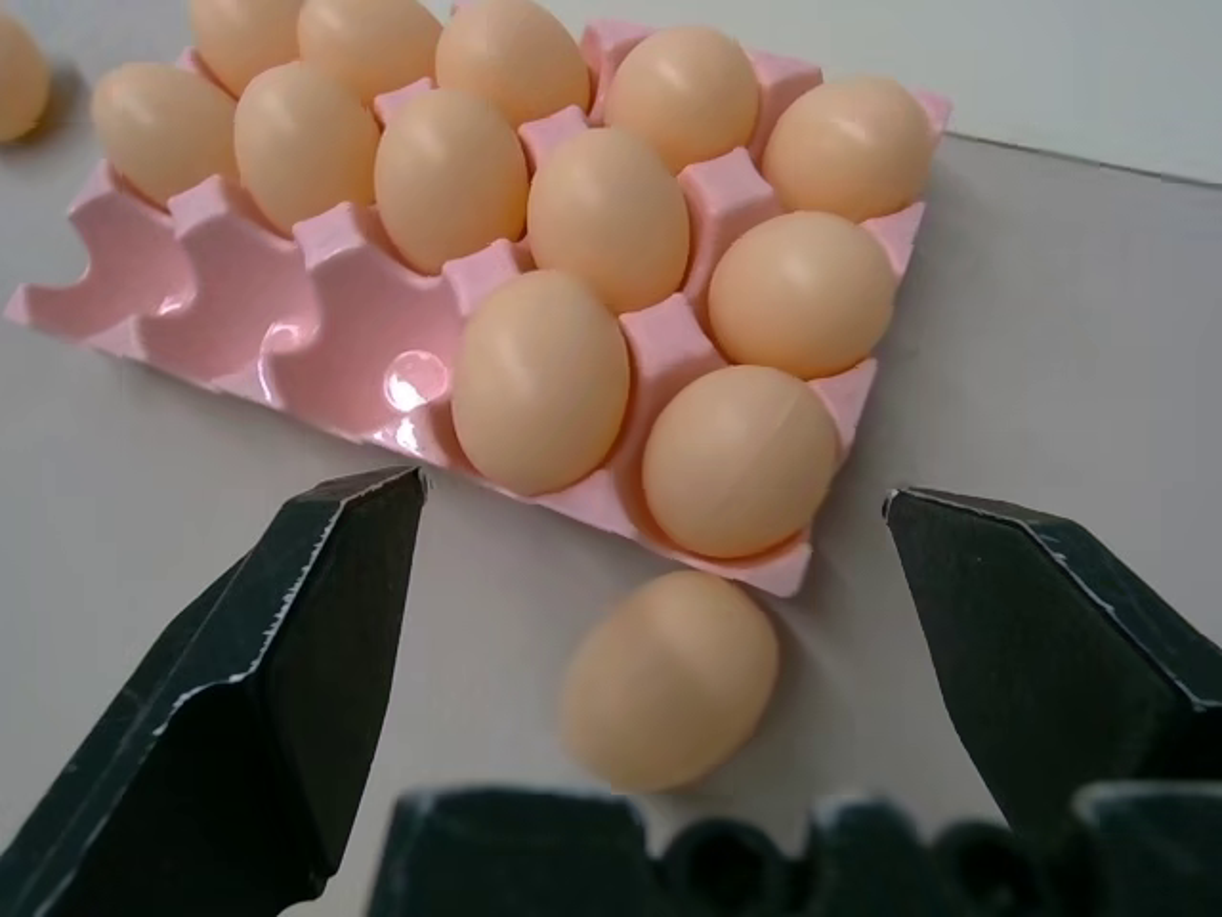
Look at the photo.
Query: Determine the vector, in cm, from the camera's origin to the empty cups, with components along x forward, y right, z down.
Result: (21.6, -10.6, -4.1)
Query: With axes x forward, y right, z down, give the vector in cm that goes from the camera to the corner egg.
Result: (14.7, 1.3, 4.4)
